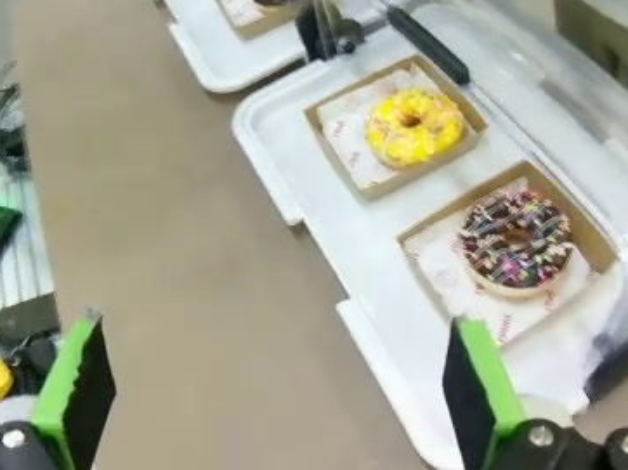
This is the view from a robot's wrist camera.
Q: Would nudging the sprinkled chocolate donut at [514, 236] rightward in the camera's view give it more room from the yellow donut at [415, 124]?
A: yes
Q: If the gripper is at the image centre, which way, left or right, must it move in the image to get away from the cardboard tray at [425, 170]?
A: left
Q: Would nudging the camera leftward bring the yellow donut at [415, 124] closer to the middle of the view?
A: no
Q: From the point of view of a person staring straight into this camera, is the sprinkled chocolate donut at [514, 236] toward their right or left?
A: left
